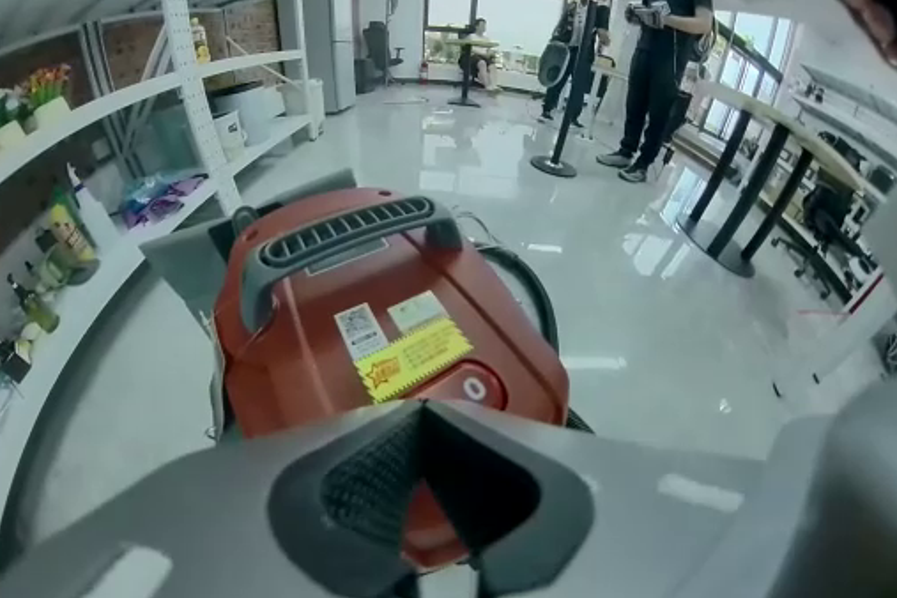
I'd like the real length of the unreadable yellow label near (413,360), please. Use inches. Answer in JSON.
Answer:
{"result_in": 2.1}
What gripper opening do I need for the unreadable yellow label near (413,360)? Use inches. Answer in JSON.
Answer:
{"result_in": 0.9}
